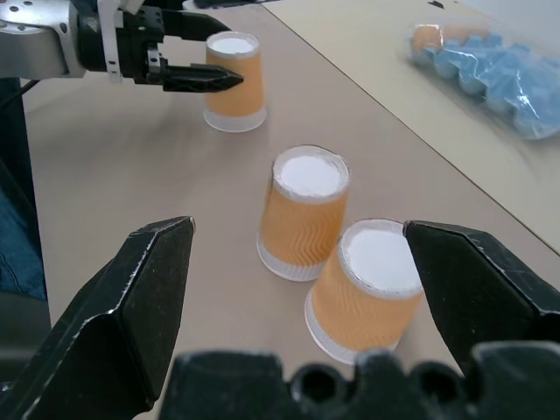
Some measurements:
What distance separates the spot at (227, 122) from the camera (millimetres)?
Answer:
385 mm
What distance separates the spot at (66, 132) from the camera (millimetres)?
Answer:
369 mm
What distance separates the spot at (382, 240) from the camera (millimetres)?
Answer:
204 mm
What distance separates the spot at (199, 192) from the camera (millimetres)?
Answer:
328 mm
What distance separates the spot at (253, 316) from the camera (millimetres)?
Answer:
255 mm
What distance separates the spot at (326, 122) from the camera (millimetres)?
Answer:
426 mm
